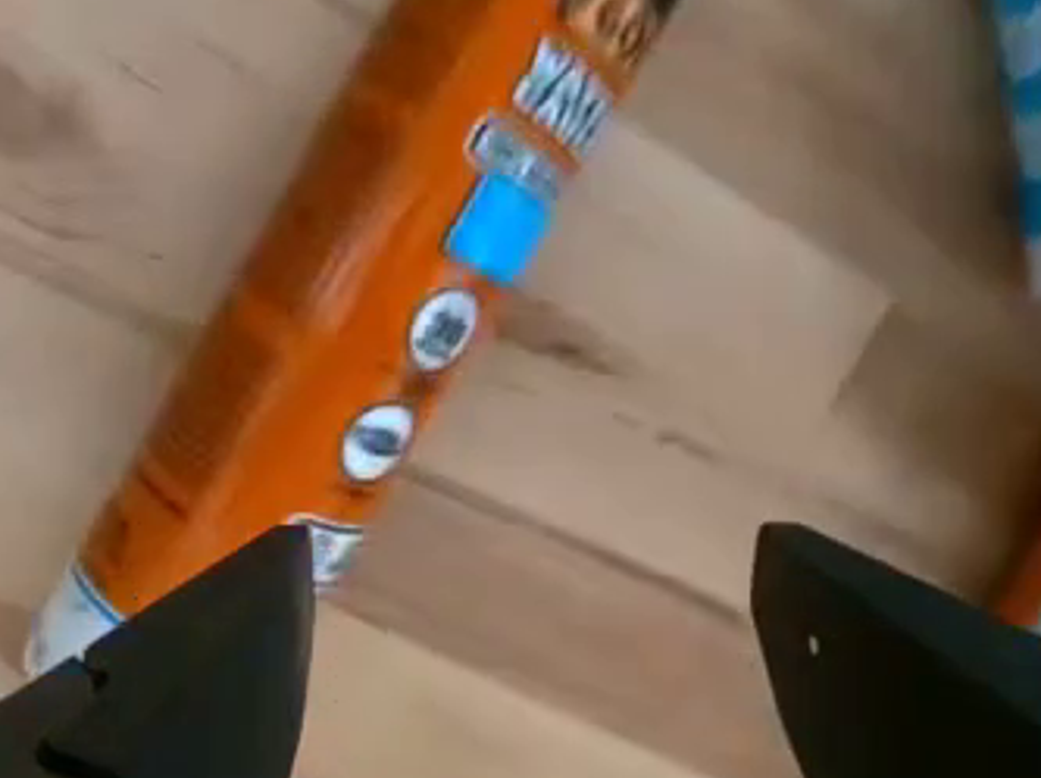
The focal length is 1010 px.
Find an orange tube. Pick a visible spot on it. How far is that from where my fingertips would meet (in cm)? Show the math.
Where the fingertips would meet: pixel (555, 565), depth ≈ 10.9 cm
Orange tube: pixel (373, 295), depth ≈ 18.3 cm
Forward = object depth - fingertip depth = 18.3 - 10.9 = 7.4 cm
Right of the fingertips ≈ -2.6 cm
Down from the fingertips ≈ -3.6 cm
Total distance = sqrt(forward^2 + right^2 + down^2) = sqrt(7.4^2 + (-2.6)^2 + (-3.6)^2) = 8.6 cm
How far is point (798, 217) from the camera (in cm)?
24.4
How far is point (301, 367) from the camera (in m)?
0.183
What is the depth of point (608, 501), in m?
0.249
